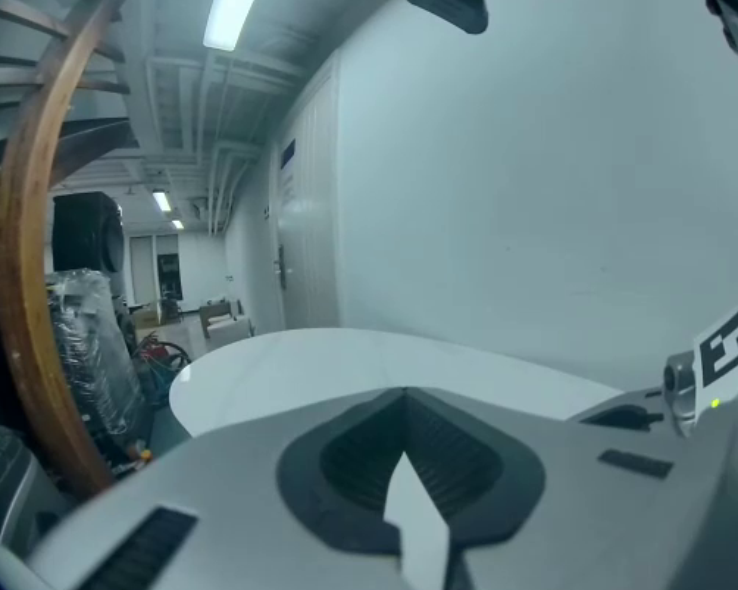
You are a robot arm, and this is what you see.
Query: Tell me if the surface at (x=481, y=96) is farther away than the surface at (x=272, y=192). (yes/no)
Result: no
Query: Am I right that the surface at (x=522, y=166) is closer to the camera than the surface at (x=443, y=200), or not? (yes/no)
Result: yes
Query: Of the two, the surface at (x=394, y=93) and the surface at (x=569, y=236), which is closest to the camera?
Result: the surface at (x=569, y=236)
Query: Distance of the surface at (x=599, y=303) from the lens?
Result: approx. 278 millimetres
